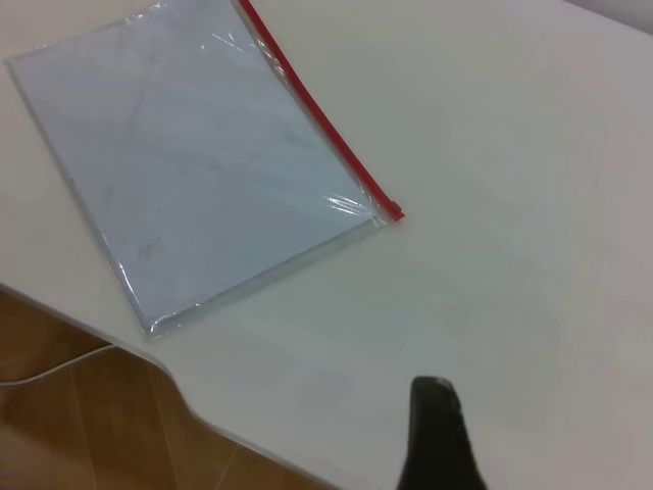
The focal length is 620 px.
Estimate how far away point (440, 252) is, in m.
0.532
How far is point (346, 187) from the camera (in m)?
0.554
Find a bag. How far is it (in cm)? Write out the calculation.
Position in the image: (195, 174)
Endpoints: (78, 205), (304, 89)
Apparent size = sqrt((304 - 78)^2 + (205 - 89)^2) = 254 px
Actual size ≈ 23.4 cm
Distance from the camera = focal length * actual size / apparent size = 620 * 23.4 / 254 = 57.1 cm
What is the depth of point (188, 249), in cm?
50.8
